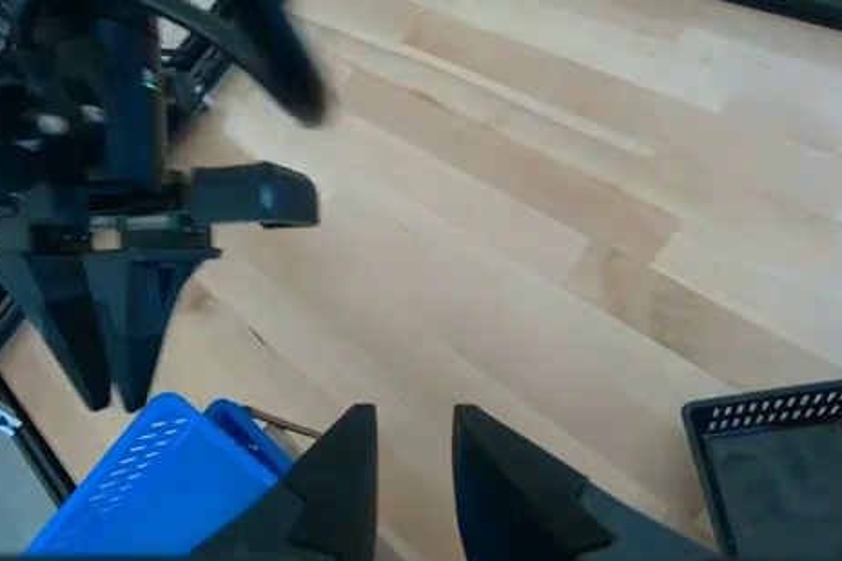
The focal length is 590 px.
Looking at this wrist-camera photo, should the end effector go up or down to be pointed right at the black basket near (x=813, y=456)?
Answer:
Down.
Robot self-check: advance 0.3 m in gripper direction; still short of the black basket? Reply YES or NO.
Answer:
NO.
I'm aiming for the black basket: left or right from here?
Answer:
Right.
